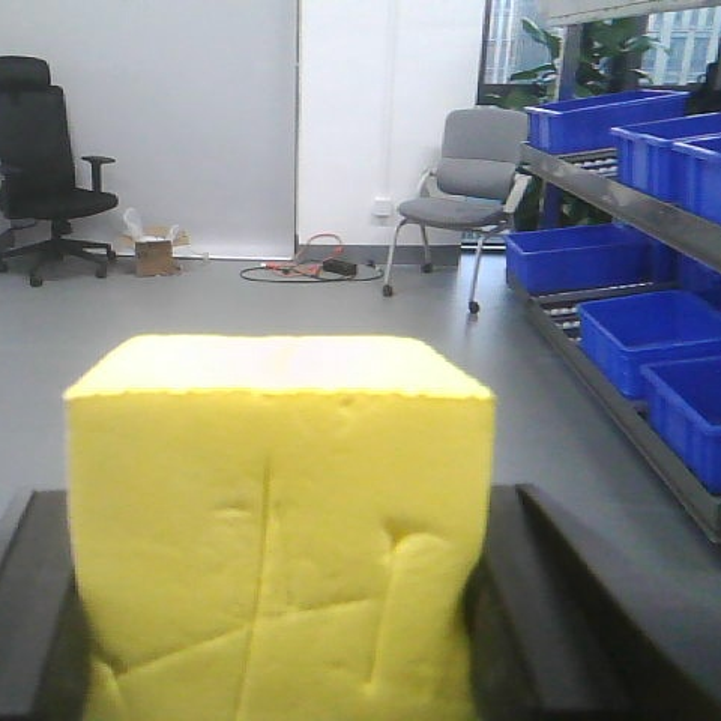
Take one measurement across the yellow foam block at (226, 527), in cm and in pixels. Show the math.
Real span: about 4.8 cm
Endpoints: (71, 527), (485, 527)
Span in pixels = 485 - 71 = 414 px
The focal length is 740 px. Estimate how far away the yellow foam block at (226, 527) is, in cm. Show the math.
Distance from the camera = focal length * real span / span in pixels = 740 * 4.8 / 414 = 8.6 cm
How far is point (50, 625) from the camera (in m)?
0.080
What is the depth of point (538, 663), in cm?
7.5
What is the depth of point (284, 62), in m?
3.820
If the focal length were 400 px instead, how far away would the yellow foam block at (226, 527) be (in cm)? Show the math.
Distance from the camera = focal length * real span / span in pixels = 400 * 4.8 / 414 = 4.6 cm
